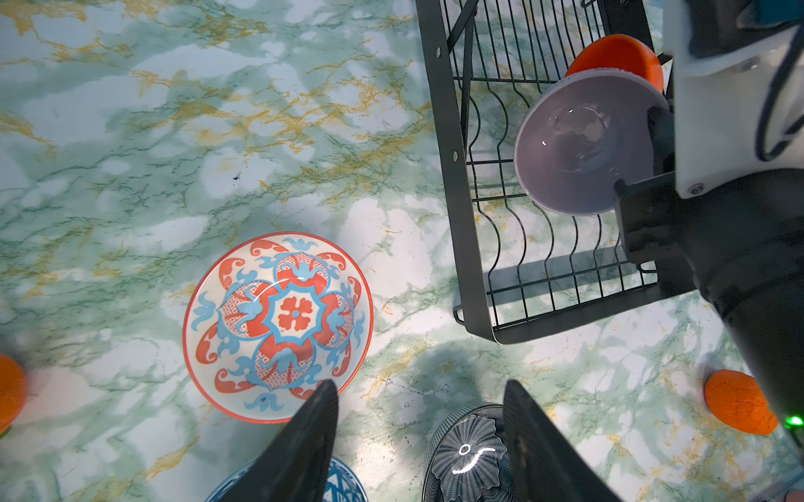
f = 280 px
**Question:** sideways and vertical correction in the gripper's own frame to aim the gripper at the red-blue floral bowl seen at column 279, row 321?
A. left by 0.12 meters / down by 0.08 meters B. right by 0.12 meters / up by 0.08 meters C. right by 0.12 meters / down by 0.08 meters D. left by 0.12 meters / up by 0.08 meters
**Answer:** A

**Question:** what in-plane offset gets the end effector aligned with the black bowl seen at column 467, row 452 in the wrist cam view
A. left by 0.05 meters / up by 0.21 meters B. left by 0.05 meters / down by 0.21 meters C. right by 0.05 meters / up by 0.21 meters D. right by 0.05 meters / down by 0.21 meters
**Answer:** D

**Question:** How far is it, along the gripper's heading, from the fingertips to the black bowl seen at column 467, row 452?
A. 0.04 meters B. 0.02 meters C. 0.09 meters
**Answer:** C

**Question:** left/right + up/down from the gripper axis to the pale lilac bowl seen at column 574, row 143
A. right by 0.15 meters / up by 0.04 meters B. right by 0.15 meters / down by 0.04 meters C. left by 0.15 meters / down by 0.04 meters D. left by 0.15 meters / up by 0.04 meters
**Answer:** A

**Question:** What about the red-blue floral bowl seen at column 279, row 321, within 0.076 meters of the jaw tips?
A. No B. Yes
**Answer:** A

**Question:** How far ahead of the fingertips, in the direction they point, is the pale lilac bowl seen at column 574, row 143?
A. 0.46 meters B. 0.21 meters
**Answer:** B

